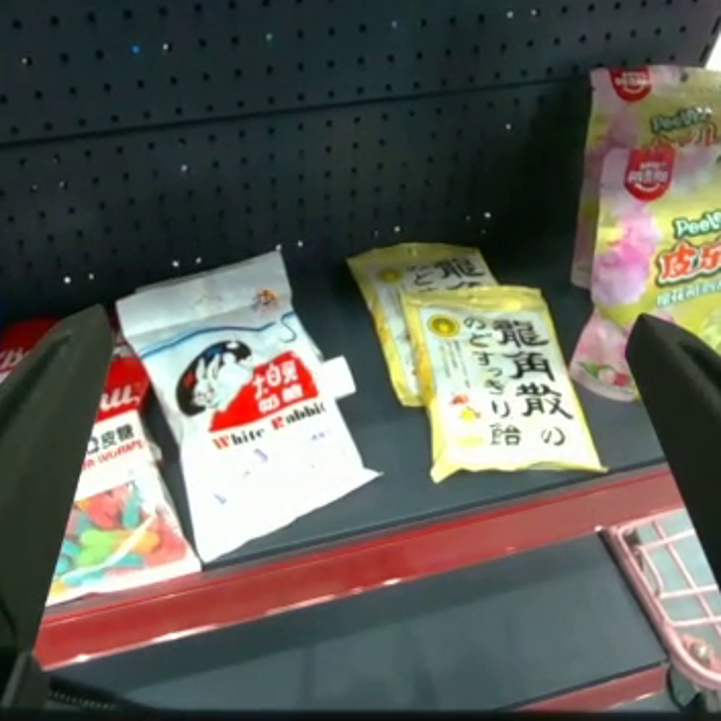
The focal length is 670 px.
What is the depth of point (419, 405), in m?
0.538
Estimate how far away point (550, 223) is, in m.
0.672
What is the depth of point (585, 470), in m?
0.505
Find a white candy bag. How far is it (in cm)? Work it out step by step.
Position in the image: (213, 331)
Opposite edges: (184, 280), (290, 521)
Span in pixels = sqrt((290 - 184)^2 + (521 - 280)^2) = 263 px
Actual span: about 20.7 cm
Depth = focal length * actual span / span in pixels = 670 * 20.7 / 263 = 52.7 cm
